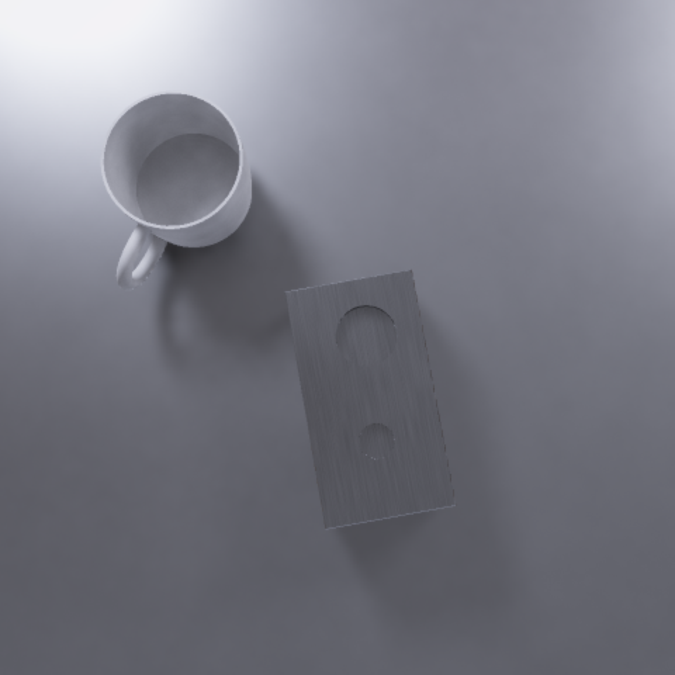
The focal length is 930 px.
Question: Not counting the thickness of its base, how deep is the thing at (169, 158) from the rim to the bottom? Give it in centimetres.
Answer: 6.9 centimetres

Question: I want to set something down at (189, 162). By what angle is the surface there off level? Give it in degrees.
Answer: 0°

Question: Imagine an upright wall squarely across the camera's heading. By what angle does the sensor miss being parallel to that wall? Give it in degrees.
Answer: 83°

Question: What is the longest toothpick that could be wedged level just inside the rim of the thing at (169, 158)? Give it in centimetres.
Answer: 8.8 centimetres

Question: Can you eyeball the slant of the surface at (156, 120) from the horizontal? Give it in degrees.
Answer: 87°

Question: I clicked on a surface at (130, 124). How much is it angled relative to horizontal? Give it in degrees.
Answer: 89°

